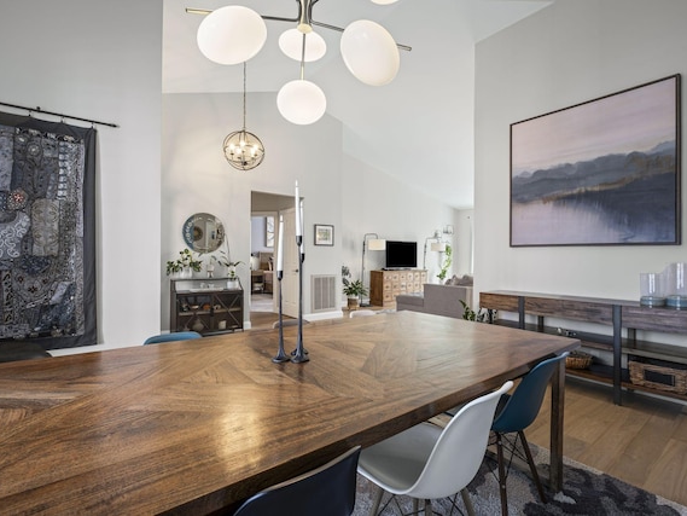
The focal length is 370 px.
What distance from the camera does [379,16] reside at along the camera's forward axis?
4082mm

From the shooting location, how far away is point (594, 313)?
287 centimetres

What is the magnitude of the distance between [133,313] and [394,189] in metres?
7.00

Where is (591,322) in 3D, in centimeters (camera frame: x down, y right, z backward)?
(52, 201, -291)

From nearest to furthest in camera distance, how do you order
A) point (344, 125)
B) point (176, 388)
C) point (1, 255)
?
point (176, 388)
point (1, 255)
point (344, 125)

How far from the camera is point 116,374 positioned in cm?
127

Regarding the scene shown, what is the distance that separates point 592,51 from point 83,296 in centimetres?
477

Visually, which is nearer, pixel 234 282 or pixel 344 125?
pixel 234 282

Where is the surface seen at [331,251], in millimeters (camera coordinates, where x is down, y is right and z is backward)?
(-114, -214, -6747)

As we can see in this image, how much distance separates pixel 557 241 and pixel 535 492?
96.4 inches

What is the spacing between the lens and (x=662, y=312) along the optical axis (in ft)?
8.37

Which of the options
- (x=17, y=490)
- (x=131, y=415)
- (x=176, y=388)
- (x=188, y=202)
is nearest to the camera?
(x=17, y=490)

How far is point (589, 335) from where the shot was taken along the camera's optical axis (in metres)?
3.24

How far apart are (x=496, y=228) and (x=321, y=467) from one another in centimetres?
384

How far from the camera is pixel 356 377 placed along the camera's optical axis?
48.0 inches

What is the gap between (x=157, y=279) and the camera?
3278 mm

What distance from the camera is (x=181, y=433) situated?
85 cm

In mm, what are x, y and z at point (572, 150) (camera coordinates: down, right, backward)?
(-1006, 2148, -3362)

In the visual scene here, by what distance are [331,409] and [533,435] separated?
6.47 feet

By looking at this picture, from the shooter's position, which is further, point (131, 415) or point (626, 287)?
point (626, 287)

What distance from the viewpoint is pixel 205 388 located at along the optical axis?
44.4 inches

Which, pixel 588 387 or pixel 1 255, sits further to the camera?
pixel 588 387

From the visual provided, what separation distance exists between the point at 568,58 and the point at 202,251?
490cm
